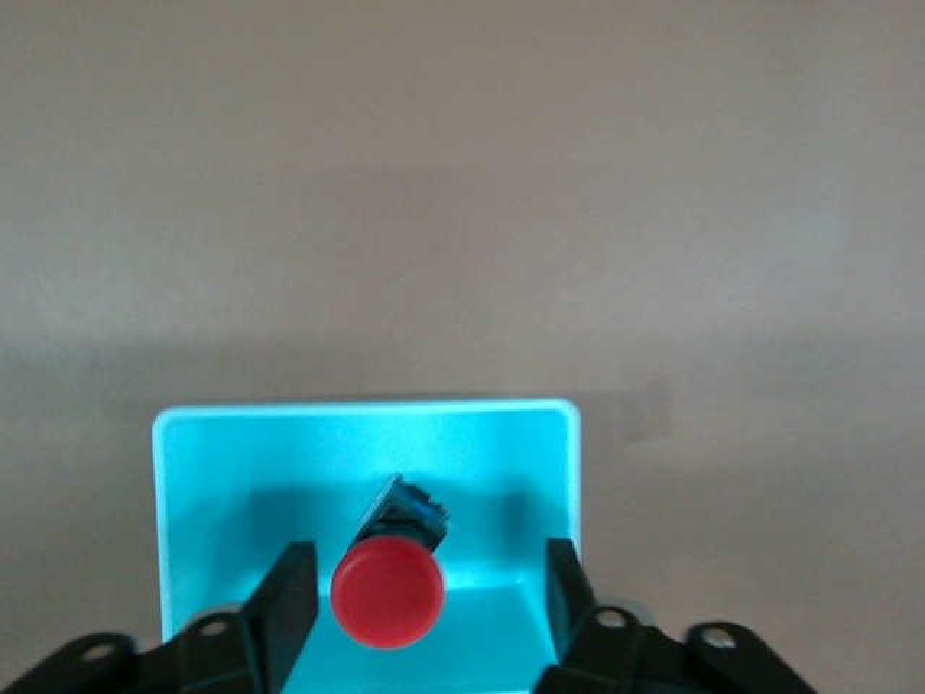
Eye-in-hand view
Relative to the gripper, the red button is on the left.
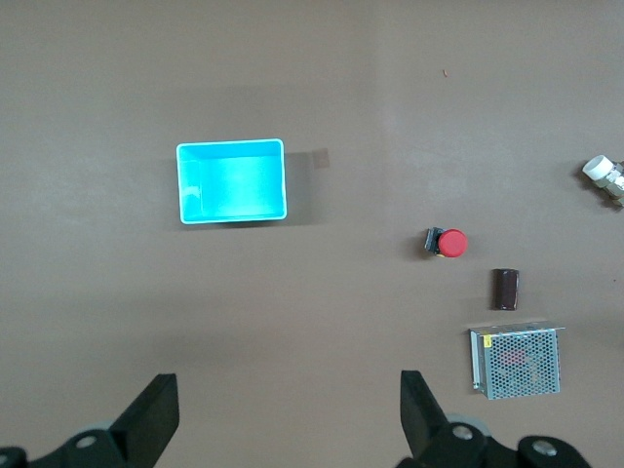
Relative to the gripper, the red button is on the right.
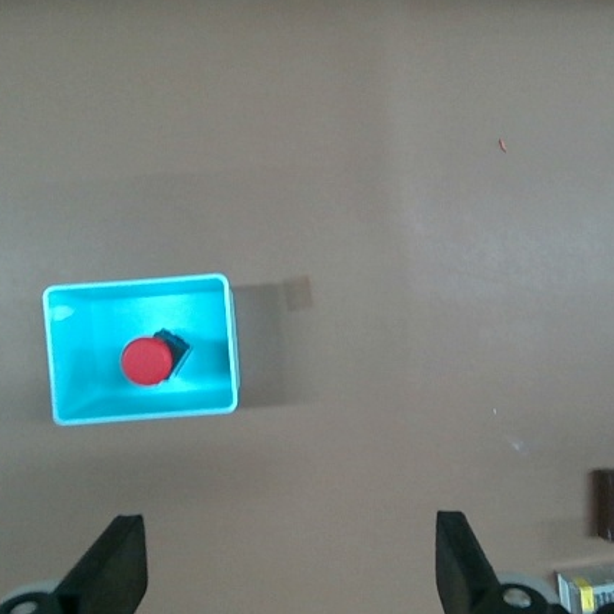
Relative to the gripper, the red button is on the left.
